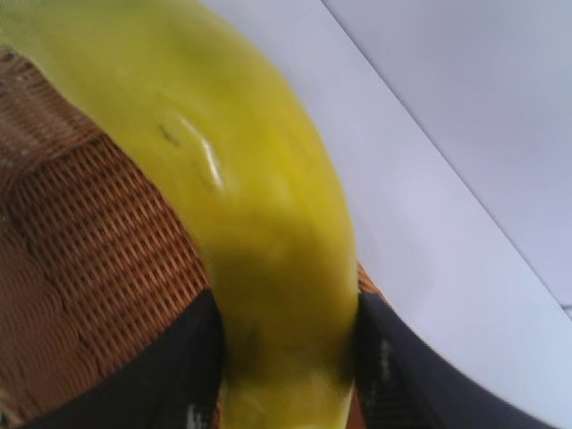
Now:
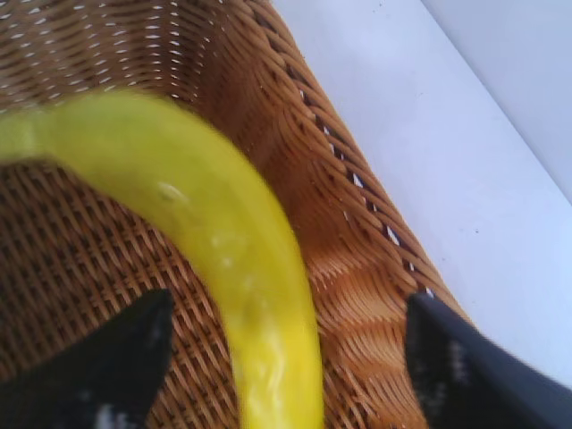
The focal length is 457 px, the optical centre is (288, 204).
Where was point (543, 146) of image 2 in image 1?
[435, 134]
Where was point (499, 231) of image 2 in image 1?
[402, 198]
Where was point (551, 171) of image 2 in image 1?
[443, 153]
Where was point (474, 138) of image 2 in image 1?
[383, 131]
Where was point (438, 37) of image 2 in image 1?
[355, 57]
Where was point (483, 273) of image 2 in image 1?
[390, 228]
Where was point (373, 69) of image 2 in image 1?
[304, 83]
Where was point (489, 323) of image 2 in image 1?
[394, 263]
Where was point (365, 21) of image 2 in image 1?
[298, 47]
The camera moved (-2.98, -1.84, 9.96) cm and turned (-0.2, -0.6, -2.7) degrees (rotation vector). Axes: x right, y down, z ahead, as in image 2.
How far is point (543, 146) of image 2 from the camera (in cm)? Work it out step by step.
Match in image 1: (435, 134)
Lens distortion: small
Corrected for the turn = (435, 134) rotated by (0.2, 0.6, 2.7) degrees = (444, 139)
Parallax in x = 444 - 543 = -99 px
Pixels from centre = 444 - 288 = 156 px
Depth = (focal length * move right - pixels from centre * move ahead) / parallax = (457 * (-2.98) - 156 * 9.96) / (-99) = (-1361.86 - 1553.76) / (-99) = -2915.62 / (-99) = 29.5 cm
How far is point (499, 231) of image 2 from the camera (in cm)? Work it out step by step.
Match in image 1: (402, 198)
Lens distortion: small
Corrected for the turn = (402, 198) rotated by (0.2, 0.6, 2.7) degrees = (407, 202)
Parallax in x = 407 - 499 = -92 px
Pixels from centre = 407 - 288 = 119 px
Depth = (focal length * move right - pixels from centre * move ahead) / parallax = (457 * (-2.98) - 119 * 9.96) / (-92) = (-1361.86 - 1185.24) / (-92) = -2547.1 / (-92) = 27.7 cm
